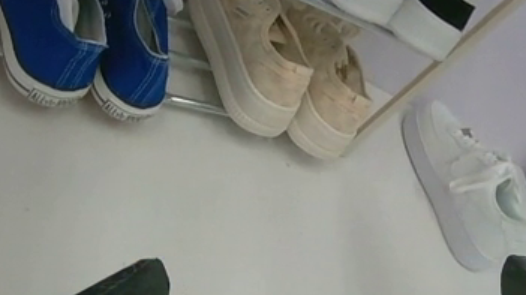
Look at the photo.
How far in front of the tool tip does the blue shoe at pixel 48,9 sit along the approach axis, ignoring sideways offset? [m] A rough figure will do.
0.32 metres in the pointing direction.
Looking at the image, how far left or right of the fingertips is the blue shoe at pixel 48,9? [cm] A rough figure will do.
22 centimetres left, roughly.
